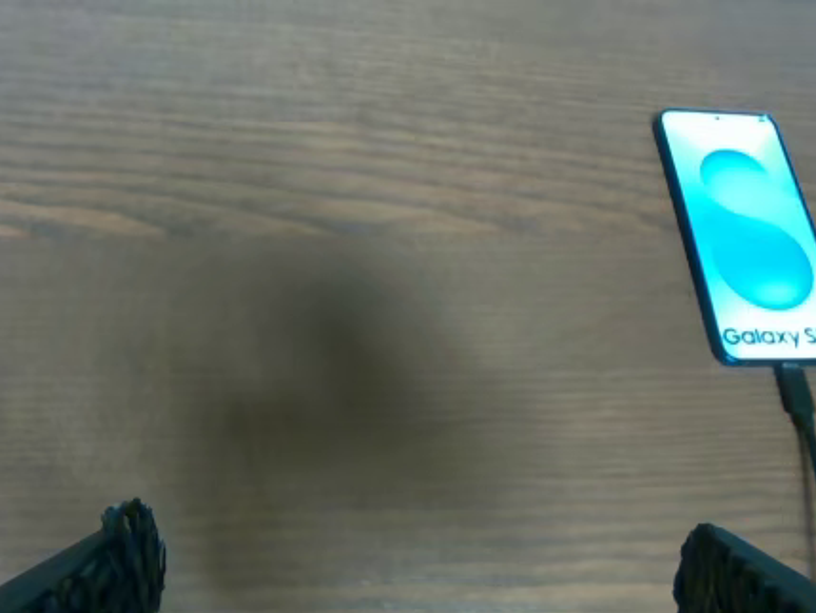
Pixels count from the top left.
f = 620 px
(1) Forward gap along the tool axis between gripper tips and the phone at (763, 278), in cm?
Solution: 23
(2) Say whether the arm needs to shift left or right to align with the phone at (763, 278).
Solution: right
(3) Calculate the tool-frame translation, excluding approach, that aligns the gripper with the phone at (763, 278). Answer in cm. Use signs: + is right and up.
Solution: [18, -4]
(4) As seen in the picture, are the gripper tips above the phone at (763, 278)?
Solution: no
